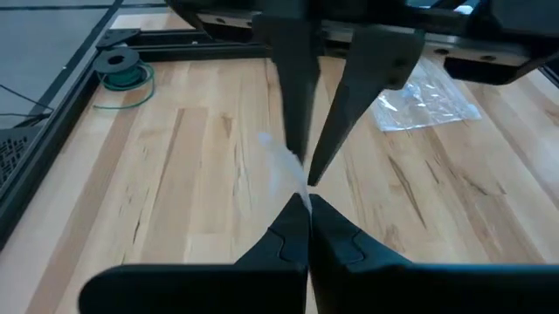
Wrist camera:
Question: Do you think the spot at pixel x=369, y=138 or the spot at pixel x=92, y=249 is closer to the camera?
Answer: spot at pixel x=92, y=249

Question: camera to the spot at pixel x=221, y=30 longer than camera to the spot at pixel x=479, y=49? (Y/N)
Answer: Y

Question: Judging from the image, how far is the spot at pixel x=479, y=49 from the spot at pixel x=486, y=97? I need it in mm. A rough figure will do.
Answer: 370

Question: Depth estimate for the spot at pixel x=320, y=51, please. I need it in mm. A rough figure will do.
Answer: 141

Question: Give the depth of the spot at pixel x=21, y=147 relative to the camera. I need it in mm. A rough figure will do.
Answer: 565

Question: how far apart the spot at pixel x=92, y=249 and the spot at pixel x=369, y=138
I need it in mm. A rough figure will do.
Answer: 339

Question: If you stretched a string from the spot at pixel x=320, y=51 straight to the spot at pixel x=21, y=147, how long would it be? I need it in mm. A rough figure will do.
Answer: 691

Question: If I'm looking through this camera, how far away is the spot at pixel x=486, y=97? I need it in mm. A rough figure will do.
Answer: 423

